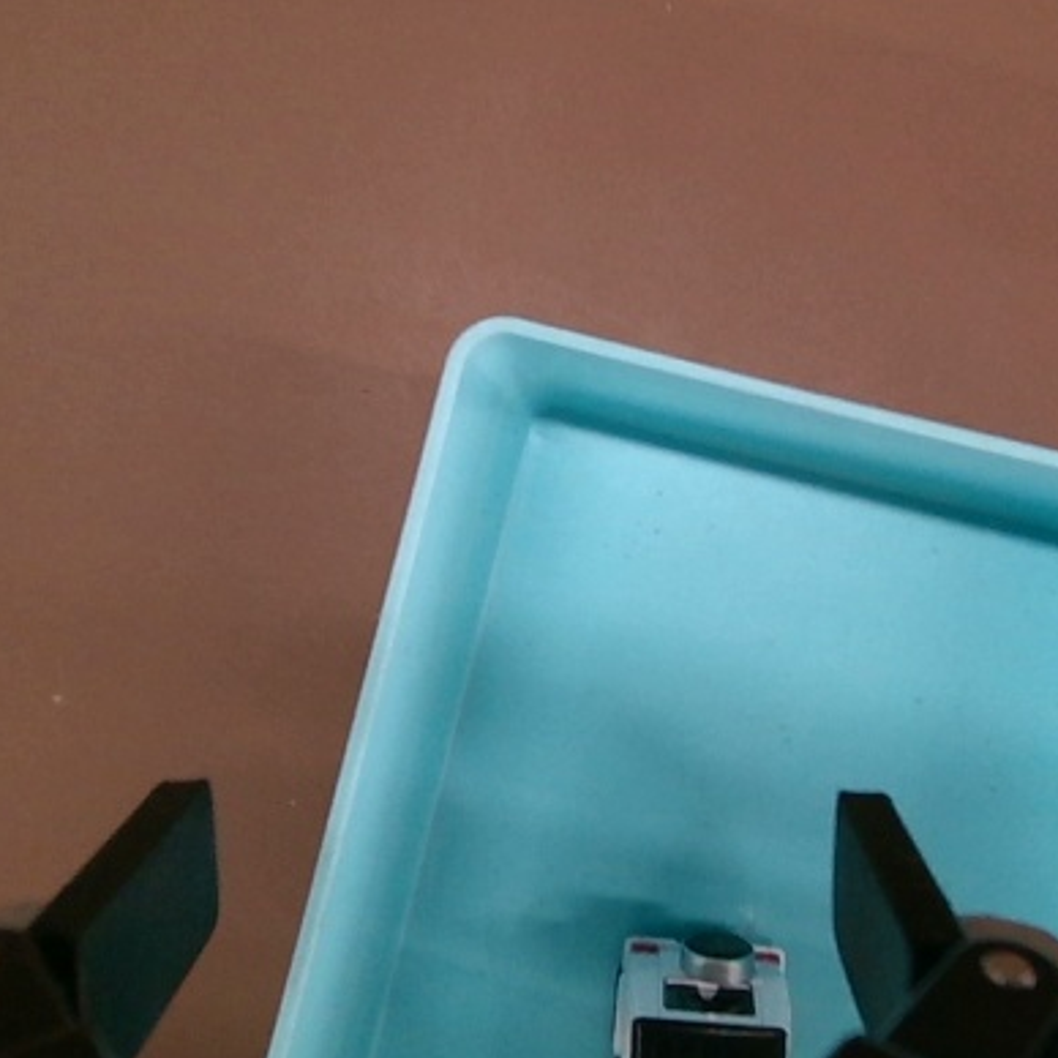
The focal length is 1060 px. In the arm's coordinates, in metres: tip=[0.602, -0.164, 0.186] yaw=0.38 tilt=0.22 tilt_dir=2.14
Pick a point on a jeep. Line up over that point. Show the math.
Jeep: pixel (704, 1021)
Spot straight below the gripper: (591, 669)
Offset right in the picture ≈ 0.033 m
Offset up in the picture ≈ -0.092 m
Picture right, in the arm's axes = (cos(yaw), sin(yaw)) = (cos(0.38), sin(0.38)) = (0.929, 0.371)
Picture up, in the arm's axes = (-sin(yaw), cos(yaw)) = (-0.371, 0.929)
Move = offset right * picture right + offset up * picture up = 0.033 * (0.929, 0.371) + (-0.092) * (-0.371, 0.929) = (0.065, -0.073) m
Goal = tip + move = (0.602, -0.164) + (0.065, -0.073) = (0.667, -0.237) m
Distance to move = sqrt(0.065^2 + (-0.073)^2) = 0.098 m
Already lined up (within 0.02 m)? 0.098 >= 0.02, so no
